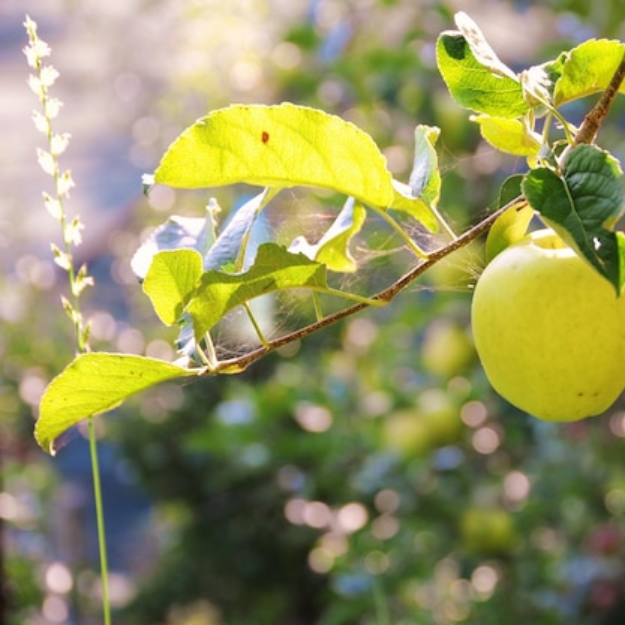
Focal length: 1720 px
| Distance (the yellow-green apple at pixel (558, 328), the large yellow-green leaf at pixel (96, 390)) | 18.7 cm. |
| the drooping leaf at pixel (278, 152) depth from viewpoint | 67.7 cm. |
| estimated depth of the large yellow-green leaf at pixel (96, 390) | 68.5 cm. |
